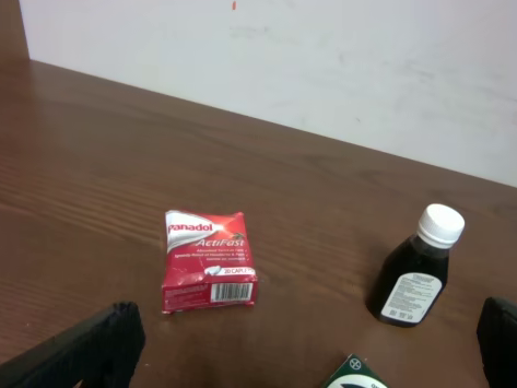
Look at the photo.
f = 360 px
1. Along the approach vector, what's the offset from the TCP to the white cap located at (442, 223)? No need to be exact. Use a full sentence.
The fingertips would draw level with the white cap located at (442, 223) after a forward move of 148 mm.
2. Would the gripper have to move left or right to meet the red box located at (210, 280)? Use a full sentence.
Horizontally, the red box located at (210, 280) is offset from the gripper to the left.
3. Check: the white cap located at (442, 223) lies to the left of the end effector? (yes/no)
no
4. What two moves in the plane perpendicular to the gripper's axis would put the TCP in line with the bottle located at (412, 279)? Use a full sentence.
In the gripper's own frame, pointing the fingers straight at the bottle located at (412, 279) calls for a shift of 86 mm to the right and 111 mm down.
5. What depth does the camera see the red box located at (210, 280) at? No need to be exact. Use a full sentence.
The red box located at (210, 280) lies at roughly 265 mm from the camera.
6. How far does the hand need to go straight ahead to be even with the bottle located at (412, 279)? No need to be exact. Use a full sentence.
The fingertips would draw level with the bottle located at (412, 279) after a forward move of 148 mm.
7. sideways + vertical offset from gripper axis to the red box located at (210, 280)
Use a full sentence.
In the end effector's frame, pointing the fingers straight at the red box located at (210, 280) calls for a shift of 68 mm to the left and 104 mm down.
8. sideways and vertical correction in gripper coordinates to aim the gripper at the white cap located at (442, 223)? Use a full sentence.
In the gripper's own frame, pointing the fingers straight at the white cap located at (442, 223) calls for a shift of 101 mm to the right and 60 mm down.
